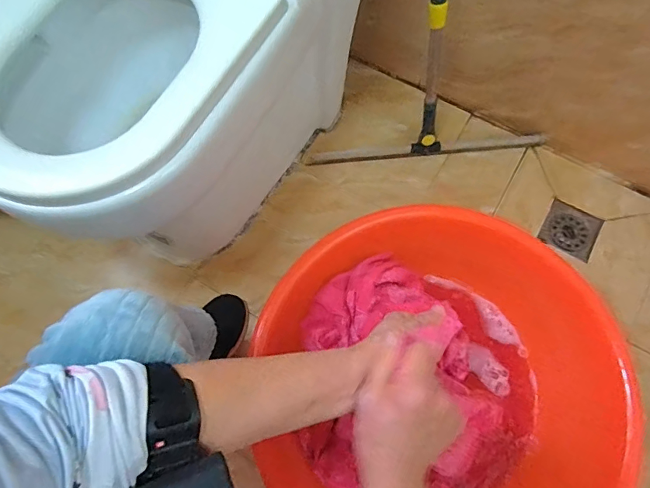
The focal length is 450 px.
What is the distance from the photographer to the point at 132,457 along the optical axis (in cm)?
27.1

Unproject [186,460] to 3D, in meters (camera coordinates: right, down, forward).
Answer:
(-0.090, 0.140, 0.292)

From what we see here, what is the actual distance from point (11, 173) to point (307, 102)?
0.468m

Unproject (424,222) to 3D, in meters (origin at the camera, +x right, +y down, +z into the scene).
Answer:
(0.164, -0.035, 0.750)

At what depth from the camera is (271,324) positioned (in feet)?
2.207

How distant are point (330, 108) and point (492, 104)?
341 mm

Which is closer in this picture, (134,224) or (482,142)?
(134,224)

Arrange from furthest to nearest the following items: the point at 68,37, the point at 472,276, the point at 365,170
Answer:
the point at 365,170, the point at 472,276, the point at 68,37

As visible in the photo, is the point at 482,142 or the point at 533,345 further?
the point at 482,142

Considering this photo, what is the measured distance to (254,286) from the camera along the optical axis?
0.846 m

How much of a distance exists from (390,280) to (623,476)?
39.5cm

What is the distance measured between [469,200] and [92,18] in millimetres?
729

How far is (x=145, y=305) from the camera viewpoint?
369 millimetres

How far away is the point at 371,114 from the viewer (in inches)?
37.77

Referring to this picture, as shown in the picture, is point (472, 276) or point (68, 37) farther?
point (472, 276)

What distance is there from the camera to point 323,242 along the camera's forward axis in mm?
702

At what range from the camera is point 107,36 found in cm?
67.5

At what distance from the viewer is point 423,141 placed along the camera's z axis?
0.901 m

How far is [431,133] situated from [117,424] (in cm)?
77.6

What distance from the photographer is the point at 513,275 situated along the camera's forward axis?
0.790 metres

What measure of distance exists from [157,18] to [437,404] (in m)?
0.701

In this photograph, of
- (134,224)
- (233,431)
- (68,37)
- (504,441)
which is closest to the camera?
(233,431)

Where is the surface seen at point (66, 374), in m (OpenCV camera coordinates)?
(-0.162, 0.082, 0.280)
